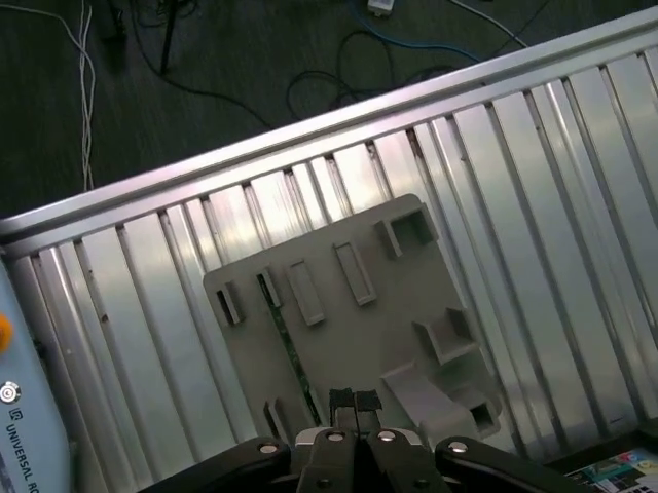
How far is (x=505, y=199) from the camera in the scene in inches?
14.90

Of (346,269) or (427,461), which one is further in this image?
(346,269)

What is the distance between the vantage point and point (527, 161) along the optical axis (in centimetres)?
38.0

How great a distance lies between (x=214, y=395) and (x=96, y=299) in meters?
0.139

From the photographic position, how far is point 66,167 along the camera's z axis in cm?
117.3

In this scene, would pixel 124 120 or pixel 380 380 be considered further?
pixel 124 120

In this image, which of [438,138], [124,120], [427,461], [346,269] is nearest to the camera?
[427,461]

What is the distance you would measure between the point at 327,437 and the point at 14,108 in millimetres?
1482

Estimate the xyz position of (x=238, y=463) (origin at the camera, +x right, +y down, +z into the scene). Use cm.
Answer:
(-2.3, 5.4, 10.3)

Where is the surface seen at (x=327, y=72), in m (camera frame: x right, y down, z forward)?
(0.001, -0.537, 1.208)

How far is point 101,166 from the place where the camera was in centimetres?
117.4

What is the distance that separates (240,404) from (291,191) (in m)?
0.197

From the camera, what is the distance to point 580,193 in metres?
0.380

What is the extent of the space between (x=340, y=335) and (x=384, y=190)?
13.8cm

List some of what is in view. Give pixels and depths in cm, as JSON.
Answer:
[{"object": "fixture", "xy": [391, 309], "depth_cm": 36.2}, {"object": "ram", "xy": [290, 354], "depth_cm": 33.9}, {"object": "counter", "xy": [535, 205], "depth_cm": 37.9}]

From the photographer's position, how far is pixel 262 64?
1200 millimetres

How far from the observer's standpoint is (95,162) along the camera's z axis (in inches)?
46.23

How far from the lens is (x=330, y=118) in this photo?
0.374m
